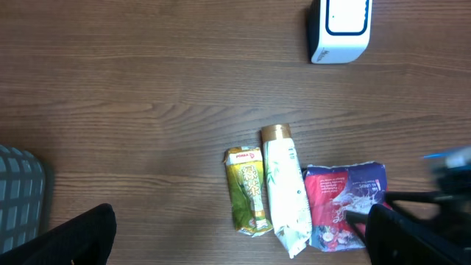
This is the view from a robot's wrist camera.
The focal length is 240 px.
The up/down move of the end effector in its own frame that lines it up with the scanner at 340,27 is 0.056m up.
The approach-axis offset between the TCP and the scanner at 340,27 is 0.362m.
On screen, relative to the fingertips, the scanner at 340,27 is higher.
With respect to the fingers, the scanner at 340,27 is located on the right.
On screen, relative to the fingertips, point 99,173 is higher.
